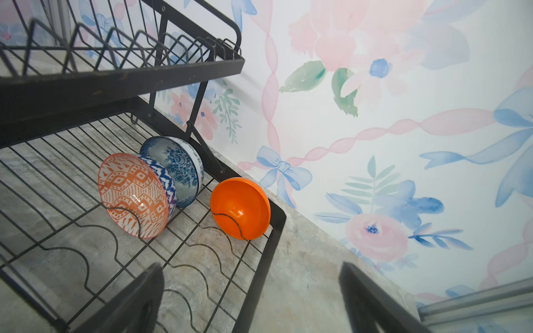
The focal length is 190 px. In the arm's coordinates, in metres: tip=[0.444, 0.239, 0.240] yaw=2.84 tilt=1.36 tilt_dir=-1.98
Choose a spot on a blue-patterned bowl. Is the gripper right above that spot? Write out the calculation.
Blue-patterned bowl: at (176, 155)
Spot straight below the gripper: below the image
Error right in the image ≈ -0.071 m
Error up in the image ≈ 0.235 m
Image right, in the arm's axes = (cos(yaw), sin(yaw)) = (cos(2.84), sin(2.84)) = (-0.955, 0.297)
Image up, in the arm's axes = (-sin(yaw), cos(yaw)) = (-0.297, -0.955)
Move = error right × image right + error up × image up = -0.071 × (-0.955, 0.297) + 0.235 × (-0.297, -0.955) = (-0.002, -0.246) m
Goal = tip + move = (0.444, 0.239) + (-0.002, -0.246) = (0.442, -0.007) m
Distance to move = √((-0.002)² + (-0.246)²) = 0.246 m
Lined up (within 0.02 m)? 0.246 ≥ 0.02, so no
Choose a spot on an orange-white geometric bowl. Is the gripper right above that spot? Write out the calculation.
Orange-white geometric bowl: at (130, 188)
Spot straight below the gripper: below the image
Error right in the image ≈ -0.115 m
Error up in the image ≈ 0.165 m
Image right, in the arm's axes = (cos(yaw), sin(yaw)) = (cos(2.84), sin(2.84)) = (-0.955, 0.297)
Image up, in the arm's axes = (-sin(yaw), cos(yaw)) = (-0.297, -0.955)
Move = error right × image right + error up × image up = -0.115 × (-0.955, 0.297) + 0.165 × (-0.297, -0.955) = (0.061, -0.192) m
Goal = tip + move = (0.444, 0.239) + (0.061, -0.192) = (0.505, 0.047) m
Distance to move = √(0.061² + (-0.192)²) = 0.201 m
Lined up (within 0.02 m)? 0.201 ≥ 0.02, so no
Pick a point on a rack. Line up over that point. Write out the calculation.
Rack: at (71, 259)
Spot straight below the gripper: below the image
Error right in the image ≈ -0.142 m
Error up in the image ≈ 0.071 m
Image right, in the arm's axes = (cos(yaw), sin(yaw)) = (cos(2.84), sin(2.84)) = (-0.955, 0.297)
Image up, in the arm's axes = (-sin(yaw), cos(yaw)) = (-0.297, -0.955)
Move = error right × image right + error up × image up = -0.142 × (-0.955, 0.297) + 0.071 × (-0.297, -0.955) = (0.115, -0.110) m
Goal = tip + move = (0.444, 0.239) + (0.115, -0.110) = (0.559, 0.129) m
Distance to move = √(0.115² + (-0.110)²) = 0.159 m
Lined up before moving (within 0.02 m)? 0.159 ≥ 0.02, so no
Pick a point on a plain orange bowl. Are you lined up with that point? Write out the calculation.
Plain orange bowl: at (239, 199)
Spot straight below the gripper: below the image
Error right in the image ≈ 0.056 m
Error up in the image ≈ 0.184 m
Image right, in the arm's axes = (cos(yaw), sin(yaw)) = (cos(2.84), sin(2.84)) = (-0.955, 0.297)
Image up, in the arm's axes = (-sin(yaw), cos(yaw)) = (-0.297, -0.955)
Move = error right × image right + error up × image up = 0.056 × (-0.955, 0.297) + 0.184 × (-0.297, -0.955) = (-0.108, -0.159) m
Goal = tip + move = (0.444, 0.239) + (-0.108, -0.159) = (0.336, 0.080) m
Distance to move = √((-0.108)² + (-0.159)²) = 0.192 m
Lined up (within 0.02 m)? 0.192 ≥ 0.02, so no
